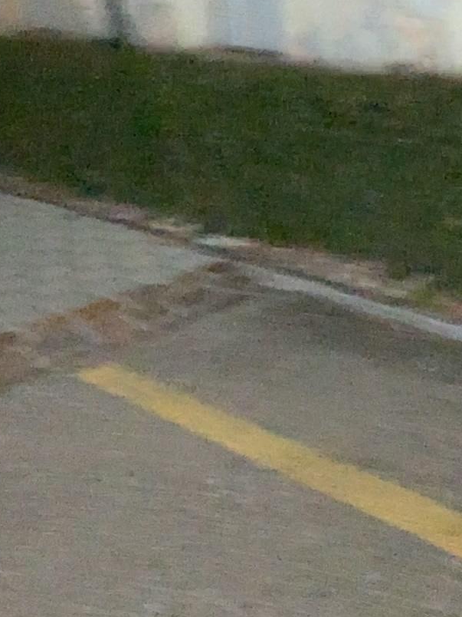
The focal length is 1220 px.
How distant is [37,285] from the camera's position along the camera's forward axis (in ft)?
15.8

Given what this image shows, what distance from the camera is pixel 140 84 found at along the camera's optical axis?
4971mm

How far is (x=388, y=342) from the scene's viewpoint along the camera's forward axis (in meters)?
4.07

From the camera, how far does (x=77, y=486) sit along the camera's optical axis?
3390mm

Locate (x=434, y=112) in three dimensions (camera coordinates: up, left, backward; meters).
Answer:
(0.63, -0.66, -3.88)

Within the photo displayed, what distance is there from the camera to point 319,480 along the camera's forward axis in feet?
10.7

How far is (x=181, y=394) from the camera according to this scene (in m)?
3.87

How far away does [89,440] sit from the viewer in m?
3.66

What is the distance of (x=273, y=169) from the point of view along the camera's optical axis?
4529 mm

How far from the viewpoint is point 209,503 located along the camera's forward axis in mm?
3210
